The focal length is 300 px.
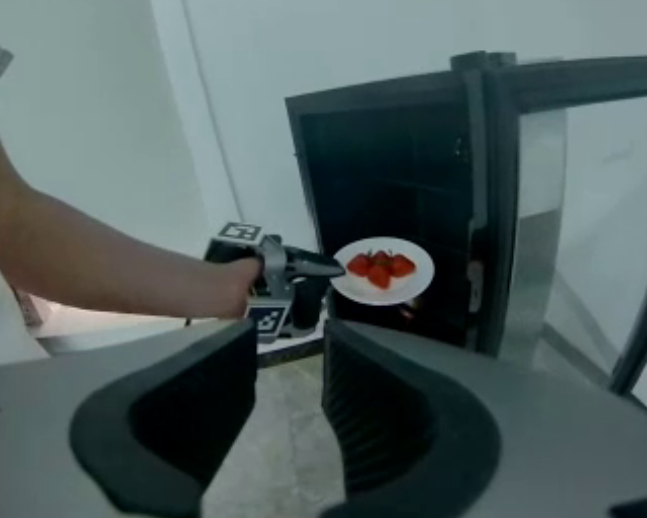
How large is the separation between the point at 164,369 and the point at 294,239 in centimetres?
99.5

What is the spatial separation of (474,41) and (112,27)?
1195 mm

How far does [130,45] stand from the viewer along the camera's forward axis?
67.5 centimetres

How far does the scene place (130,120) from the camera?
0.803m

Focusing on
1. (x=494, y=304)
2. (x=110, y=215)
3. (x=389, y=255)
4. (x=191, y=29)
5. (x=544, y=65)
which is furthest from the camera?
(x=110, y=215)

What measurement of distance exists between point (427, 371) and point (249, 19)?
935 mm

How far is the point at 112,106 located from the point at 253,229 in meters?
0.806

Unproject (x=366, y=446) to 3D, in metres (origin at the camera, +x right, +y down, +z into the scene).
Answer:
(0.014, 0.062, 0.098)

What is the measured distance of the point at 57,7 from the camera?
1.761 ft

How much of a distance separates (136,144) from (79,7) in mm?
501

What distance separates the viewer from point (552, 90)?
20.1cm

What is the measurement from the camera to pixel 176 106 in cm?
76.1

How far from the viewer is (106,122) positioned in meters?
0.785

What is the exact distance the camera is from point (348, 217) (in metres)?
0.638

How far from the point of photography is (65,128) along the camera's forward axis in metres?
0.759

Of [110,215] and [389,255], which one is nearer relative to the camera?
[389,255]

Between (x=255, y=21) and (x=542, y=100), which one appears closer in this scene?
(x=542, y=100)

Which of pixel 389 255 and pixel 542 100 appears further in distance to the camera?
pixel 389 255

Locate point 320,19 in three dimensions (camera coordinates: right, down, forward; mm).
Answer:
(1, -680, 700)

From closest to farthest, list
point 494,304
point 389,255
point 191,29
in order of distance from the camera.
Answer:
point 494,304
point 389,255
point 191,29

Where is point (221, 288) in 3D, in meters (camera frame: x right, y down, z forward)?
(-0.113, 0.036, 0.338)

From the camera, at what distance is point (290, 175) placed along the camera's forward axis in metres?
0.940

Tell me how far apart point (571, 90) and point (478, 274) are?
0.648ft
